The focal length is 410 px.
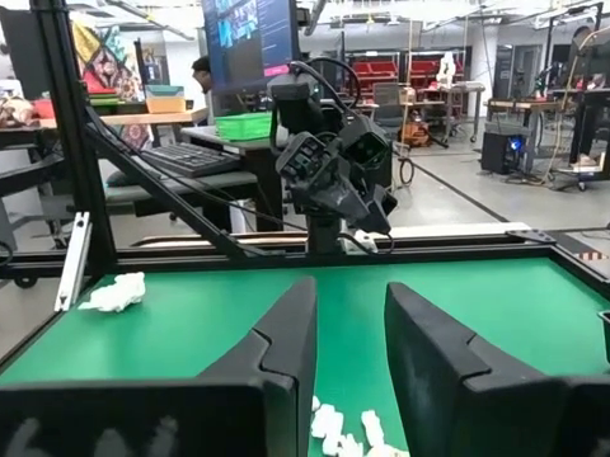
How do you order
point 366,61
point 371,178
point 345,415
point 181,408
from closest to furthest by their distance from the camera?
point 181,408
point 345,415
point 371,178
point 366,61

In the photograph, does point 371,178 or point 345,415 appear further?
point 371,178

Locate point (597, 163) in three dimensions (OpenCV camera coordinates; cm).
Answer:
(282.9, -63.2, 389.4)

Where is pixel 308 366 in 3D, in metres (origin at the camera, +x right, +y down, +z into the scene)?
(0.001, 0.027, 0.080)

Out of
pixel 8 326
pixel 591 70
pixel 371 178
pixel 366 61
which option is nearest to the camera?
pixel 371 178

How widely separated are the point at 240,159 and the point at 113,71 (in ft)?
6.843

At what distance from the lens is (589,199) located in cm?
350.2

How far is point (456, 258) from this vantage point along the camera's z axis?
656 millimetres

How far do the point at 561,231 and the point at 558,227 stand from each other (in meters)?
0.060

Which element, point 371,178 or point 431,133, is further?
point 431,133

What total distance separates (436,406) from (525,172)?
4.890 m

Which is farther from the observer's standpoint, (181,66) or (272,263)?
(181,66)

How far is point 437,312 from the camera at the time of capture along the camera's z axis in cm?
8.2

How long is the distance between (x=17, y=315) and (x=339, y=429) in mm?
2535

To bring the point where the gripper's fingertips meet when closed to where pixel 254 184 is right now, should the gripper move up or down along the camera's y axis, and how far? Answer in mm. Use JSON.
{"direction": "up", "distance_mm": 127}

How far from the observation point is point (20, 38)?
7.157 feet

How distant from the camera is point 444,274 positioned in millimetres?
611

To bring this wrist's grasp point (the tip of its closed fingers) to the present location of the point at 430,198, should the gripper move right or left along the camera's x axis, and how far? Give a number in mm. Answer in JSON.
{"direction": "right", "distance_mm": 1149}

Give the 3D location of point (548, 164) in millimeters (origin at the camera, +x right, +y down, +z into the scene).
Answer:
(2617, -690, 4357)

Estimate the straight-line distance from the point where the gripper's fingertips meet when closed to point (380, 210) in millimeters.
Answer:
439

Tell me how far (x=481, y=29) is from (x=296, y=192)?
554.5 centimetres

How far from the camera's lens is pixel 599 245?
103.02 inches

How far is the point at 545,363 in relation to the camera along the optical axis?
41.4 centimetres

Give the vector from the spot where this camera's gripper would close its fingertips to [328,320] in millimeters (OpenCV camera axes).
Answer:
(17, 95, 401)

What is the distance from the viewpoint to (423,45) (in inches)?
199.31

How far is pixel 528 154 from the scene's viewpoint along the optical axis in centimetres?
435.2

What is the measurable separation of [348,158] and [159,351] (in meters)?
0.318
